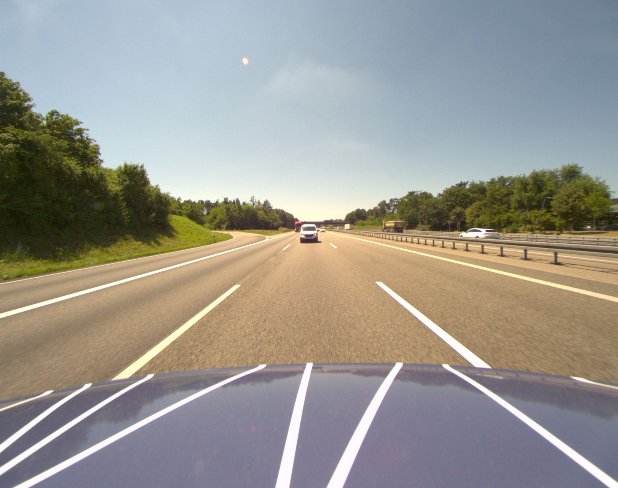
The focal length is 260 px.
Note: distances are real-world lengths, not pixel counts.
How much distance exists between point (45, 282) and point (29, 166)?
35.1 feet

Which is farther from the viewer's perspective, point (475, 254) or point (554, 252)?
point (475, 254)

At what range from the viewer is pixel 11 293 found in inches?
293

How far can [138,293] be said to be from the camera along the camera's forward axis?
7.16 metres

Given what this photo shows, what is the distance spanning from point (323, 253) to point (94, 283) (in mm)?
10935

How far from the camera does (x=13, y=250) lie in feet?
42.2

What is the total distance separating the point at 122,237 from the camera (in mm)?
21048

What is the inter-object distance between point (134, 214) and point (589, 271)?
98.1 feet

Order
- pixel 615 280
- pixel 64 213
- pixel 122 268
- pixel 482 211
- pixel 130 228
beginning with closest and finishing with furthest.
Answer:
pixel 615 280 < pixel 122 268 < pixel 64 213 < pixel 130 228 < pixel 482 211

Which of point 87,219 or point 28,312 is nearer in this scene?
point 28,312

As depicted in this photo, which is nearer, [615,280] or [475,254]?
[615,280]

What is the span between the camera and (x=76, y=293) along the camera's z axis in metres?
7.28

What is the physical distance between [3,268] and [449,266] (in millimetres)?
18103

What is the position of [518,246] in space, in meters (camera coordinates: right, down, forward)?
(8.32, 0.08, 10.51)

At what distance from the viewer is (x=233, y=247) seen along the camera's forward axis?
23191 mm

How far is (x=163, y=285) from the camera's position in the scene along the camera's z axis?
26.3 feet

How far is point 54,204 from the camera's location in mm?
16551

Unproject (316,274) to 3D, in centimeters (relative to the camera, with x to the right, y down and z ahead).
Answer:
(26, 105, 921)

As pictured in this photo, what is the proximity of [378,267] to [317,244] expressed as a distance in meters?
14.2

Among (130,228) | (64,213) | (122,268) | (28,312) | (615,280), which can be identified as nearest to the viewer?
(28,312)

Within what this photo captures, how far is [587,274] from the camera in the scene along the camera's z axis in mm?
8238

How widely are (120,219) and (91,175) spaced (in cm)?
442

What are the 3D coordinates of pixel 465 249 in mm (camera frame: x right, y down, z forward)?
(10267, 326, 17415)
